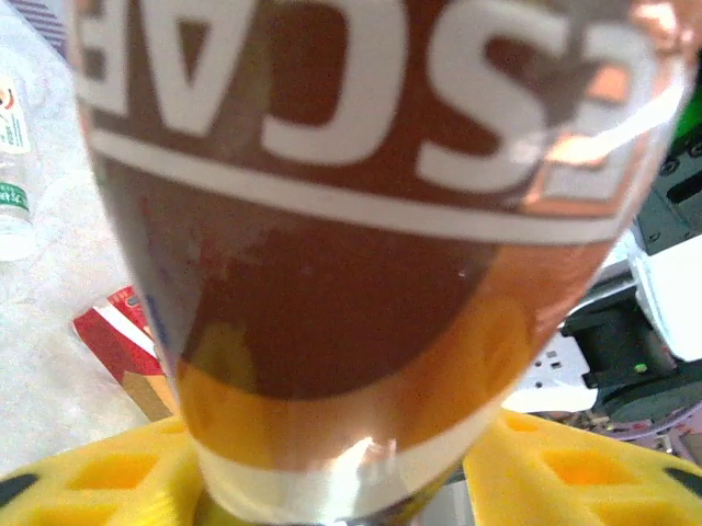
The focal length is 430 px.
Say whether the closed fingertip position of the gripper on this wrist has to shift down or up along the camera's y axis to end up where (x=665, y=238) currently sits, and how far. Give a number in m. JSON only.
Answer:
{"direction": "up", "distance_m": 0.047}

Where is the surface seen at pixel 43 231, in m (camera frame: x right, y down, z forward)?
(-0.270, -0.029, 0.382)

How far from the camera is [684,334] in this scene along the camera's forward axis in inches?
11.66

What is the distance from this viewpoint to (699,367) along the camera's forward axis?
1.050 ft

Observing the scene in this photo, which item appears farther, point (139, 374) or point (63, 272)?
point (63, 272)

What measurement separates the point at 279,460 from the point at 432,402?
0.024 meters

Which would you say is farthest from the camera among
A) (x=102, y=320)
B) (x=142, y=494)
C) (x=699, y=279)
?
(x=102, y=320)

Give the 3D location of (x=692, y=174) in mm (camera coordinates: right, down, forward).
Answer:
(128, -33, 157)

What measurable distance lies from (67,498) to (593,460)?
78mm

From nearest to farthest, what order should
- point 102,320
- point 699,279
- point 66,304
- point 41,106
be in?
point 699,279
point 102,320
point 66,304
point 41,106

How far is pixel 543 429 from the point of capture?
0.076 metres

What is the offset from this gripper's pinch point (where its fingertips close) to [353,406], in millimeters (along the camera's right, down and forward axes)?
(0, -16, -33)

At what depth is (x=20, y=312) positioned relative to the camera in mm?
336

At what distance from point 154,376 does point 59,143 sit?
273mm

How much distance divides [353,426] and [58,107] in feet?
1.768

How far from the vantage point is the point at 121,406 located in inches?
14.54

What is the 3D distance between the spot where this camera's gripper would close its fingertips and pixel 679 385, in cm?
34.6

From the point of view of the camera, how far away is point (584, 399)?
353mm

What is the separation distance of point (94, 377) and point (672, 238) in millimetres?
412

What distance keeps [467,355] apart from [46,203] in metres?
0.454

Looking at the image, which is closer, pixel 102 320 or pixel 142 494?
pixel 142 494

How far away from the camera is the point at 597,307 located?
0.384 meters

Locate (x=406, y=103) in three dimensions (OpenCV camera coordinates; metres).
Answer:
(0.007, -0.018, 0.048)

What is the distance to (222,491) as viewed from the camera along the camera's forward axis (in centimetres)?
6.8

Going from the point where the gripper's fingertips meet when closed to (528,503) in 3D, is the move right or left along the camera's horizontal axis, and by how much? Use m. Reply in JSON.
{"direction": "right", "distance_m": 0.025}

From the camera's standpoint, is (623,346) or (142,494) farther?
(623,346)

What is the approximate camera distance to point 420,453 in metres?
0.066
